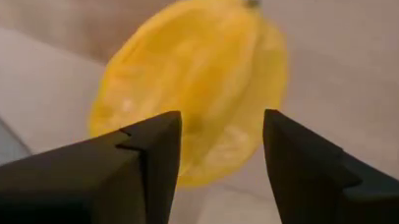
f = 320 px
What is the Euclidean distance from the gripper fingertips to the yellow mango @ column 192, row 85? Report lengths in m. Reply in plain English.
It measures 0.023 meters.

